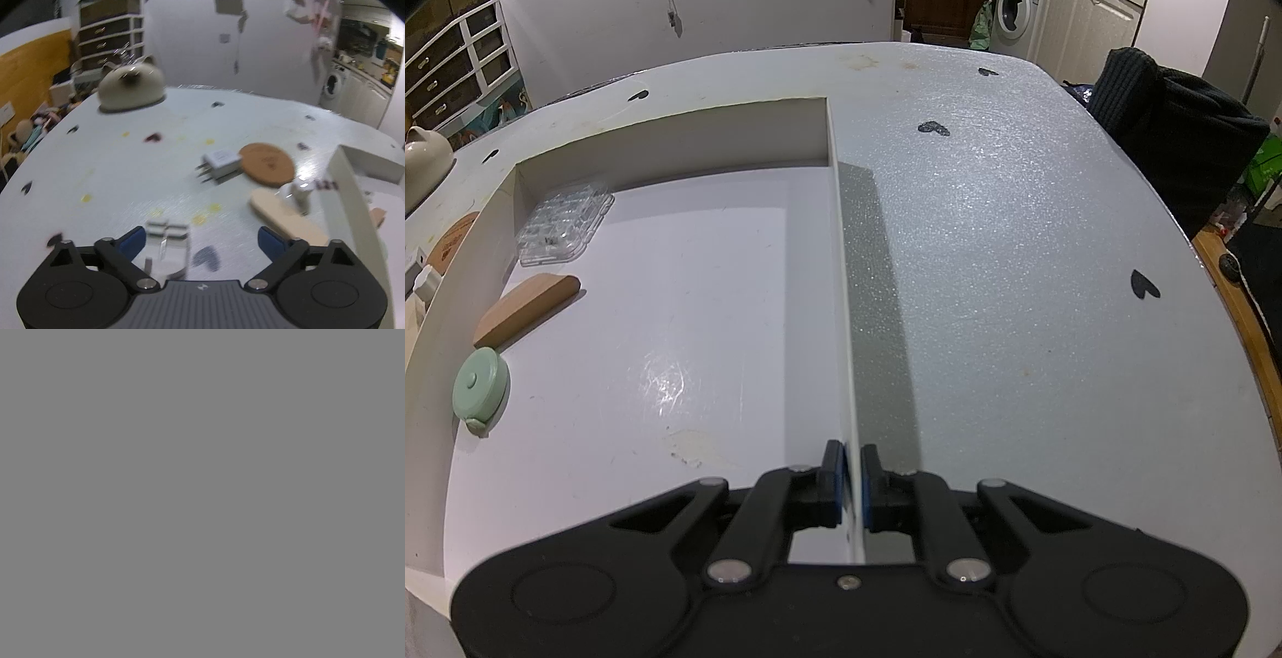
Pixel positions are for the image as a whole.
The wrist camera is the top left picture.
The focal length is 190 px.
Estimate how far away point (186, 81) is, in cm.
103.6
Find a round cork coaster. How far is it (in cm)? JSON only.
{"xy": [267, 165], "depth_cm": 28.0}
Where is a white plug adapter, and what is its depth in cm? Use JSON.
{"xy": [220, 162], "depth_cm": 25.6}
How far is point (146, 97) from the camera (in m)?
0.402
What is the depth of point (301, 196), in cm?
22.0
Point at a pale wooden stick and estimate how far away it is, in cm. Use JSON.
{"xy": [283, 217], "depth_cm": 20.9}
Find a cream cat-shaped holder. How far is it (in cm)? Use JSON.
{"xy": [131, 84], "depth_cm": 36.4}
